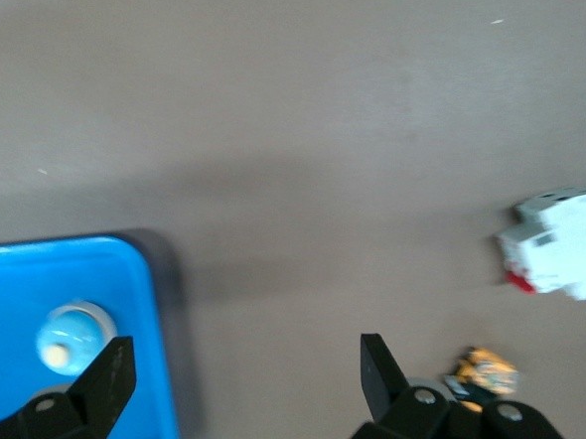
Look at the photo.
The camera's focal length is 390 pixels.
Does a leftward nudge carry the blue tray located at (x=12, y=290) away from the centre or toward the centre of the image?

away from the centre

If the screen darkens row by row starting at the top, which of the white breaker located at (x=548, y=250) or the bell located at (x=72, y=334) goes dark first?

the white breaker

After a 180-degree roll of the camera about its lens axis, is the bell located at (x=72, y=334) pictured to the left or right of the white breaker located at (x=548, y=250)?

right

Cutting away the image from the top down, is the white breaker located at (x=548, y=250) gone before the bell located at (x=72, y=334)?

yes

